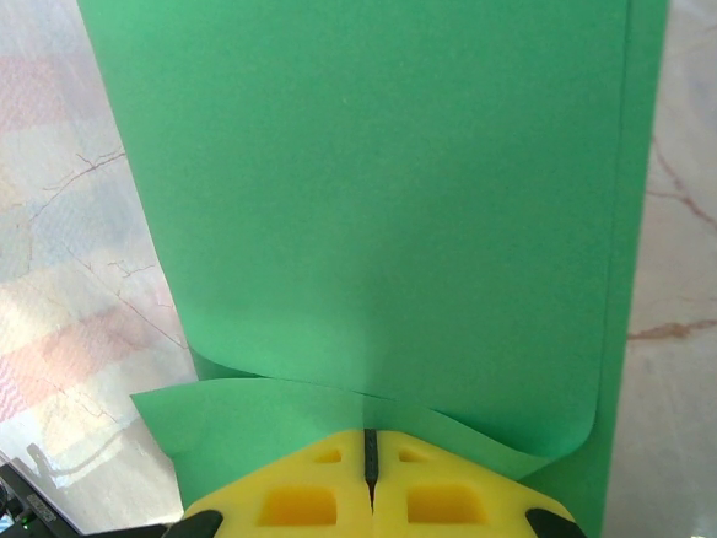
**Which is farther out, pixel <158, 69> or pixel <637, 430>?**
It's pixel <158, 69>.

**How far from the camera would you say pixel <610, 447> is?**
Roughly 2.5 inches.

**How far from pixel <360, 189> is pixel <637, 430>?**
Close to 2.0 inches.

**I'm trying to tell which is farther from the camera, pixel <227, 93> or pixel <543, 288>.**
I think pixel <227, 93>.

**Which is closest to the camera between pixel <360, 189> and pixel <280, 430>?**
Pixel <360, 189> sits closer.

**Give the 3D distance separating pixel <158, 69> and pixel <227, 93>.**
They're about 0.7 inches apart.

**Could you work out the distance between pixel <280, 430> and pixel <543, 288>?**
Close to 2.9 inches.

